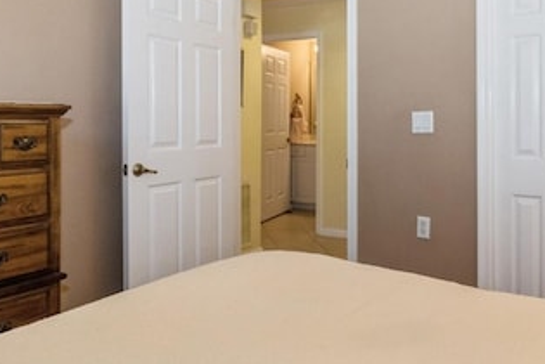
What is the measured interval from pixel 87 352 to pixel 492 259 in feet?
6.86

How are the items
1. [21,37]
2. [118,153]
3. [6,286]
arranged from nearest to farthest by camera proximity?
1. [6,286]
2. [21,37]
3. [118,153]

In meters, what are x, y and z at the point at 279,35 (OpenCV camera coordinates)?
(0.09, -1.61, 5.77)

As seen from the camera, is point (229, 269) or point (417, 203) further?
point (417, 203)

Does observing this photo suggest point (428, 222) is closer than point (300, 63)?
Yes

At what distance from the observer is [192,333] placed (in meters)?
1.20

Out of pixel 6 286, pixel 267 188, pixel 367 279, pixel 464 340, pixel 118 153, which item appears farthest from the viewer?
pixel 267 188

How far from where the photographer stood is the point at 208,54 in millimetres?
3190

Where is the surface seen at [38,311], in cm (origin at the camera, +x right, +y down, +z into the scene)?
(-83, 46, 218)

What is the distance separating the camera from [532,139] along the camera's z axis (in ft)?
8.09

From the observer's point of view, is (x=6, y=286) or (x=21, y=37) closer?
(x=6, y=286)

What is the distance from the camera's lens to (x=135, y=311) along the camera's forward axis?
1357mm

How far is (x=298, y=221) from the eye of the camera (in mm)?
6581

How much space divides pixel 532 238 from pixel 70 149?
92.4 inches

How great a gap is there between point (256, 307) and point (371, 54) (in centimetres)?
198

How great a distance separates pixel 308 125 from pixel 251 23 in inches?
118

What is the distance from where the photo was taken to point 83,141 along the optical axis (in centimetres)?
291

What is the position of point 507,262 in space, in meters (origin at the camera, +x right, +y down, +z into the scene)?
(1.20, 0.41, 2.60)

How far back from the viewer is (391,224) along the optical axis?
295 cm

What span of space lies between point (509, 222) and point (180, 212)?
177 centimetres

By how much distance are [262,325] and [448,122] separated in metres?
1.84

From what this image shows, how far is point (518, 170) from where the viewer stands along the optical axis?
99.4 inches

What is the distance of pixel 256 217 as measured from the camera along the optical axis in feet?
16.0
